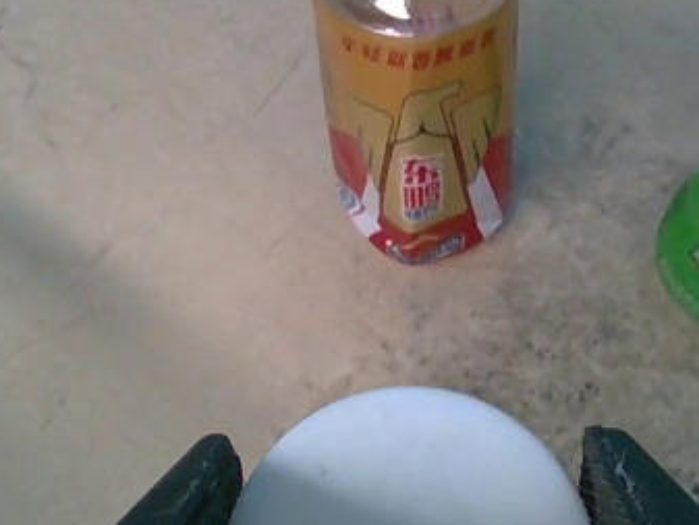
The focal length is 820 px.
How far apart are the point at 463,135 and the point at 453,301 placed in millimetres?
88

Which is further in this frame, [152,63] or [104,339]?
[152,63]

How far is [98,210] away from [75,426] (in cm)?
10.2

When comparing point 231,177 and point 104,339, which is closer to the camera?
point 104,339

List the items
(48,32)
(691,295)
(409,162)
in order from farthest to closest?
(48,32) > (691,295) > (409,162)

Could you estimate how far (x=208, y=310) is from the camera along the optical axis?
349 mm

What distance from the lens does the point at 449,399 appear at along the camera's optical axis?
3.74 inches

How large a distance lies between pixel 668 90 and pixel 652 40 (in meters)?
0.035

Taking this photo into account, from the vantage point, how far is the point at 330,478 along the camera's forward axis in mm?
91

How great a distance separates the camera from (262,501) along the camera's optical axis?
0.090 m

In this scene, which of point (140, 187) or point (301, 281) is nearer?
point (301, 281)

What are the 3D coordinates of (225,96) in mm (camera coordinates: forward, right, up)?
(409, -62, 84)

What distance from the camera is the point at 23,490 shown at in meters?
0.318

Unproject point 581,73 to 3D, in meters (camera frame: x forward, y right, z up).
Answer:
(0.397, 0.117, 0.095)

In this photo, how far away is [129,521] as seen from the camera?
0.245ft

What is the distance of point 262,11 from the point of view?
1.437 feet

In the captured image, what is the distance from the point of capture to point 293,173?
381 mm

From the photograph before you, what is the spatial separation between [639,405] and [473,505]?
9.70 inches

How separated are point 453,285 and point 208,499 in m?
0.267

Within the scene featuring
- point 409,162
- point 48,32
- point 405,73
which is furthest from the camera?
point 48,32

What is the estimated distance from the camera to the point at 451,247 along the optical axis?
0.340 metres

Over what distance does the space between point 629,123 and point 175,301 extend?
226mm

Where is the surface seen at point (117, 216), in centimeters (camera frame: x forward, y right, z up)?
(37.8, -10.5, 2.1)
